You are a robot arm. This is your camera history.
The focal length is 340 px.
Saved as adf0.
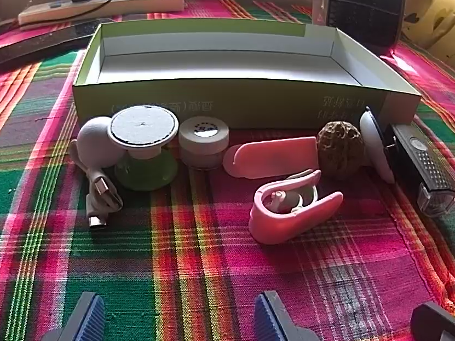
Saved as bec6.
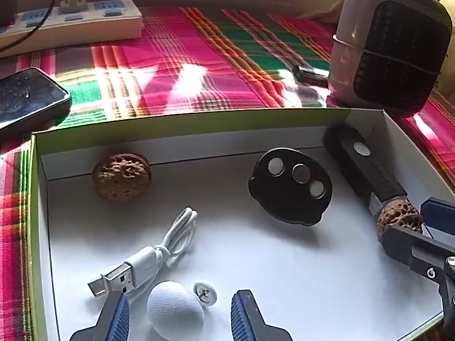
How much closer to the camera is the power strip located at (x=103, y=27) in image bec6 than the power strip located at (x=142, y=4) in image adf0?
128 mm
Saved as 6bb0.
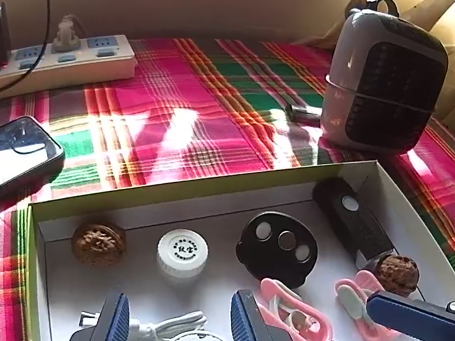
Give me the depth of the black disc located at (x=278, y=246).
~186 mm
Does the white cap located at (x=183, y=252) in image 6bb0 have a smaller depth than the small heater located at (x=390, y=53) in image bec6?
yep
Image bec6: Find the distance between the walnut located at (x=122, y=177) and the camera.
~161 mm
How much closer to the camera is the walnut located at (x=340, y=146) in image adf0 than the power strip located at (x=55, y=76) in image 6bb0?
147 mm
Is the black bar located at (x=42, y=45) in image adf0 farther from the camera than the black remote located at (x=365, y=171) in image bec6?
yep
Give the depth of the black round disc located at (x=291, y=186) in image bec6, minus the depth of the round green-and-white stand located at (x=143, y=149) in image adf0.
26 mm
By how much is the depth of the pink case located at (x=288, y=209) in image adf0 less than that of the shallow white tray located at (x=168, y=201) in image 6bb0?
50 mm
